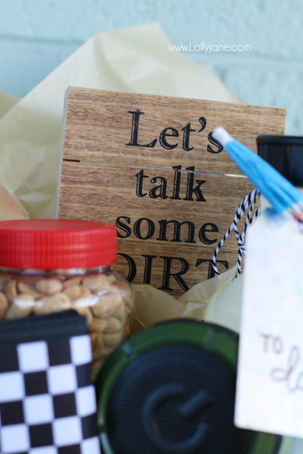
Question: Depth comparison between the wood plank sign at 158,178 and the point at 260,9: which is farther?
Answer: It's the point at 260,9.

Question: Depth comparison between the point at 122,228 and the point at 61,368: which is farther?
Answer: It's the point at 122,228.

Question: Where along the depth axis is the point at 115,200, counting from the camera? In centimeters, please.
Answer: Somewhere near 53.9 cm.

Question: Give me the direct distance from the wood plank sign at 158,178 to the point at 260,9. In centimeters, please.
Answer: Somewhere around 25.4 cm.

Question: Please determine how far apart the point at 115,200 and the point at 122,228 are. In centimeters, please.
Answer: Roughly 2.2 cm in a straight line.

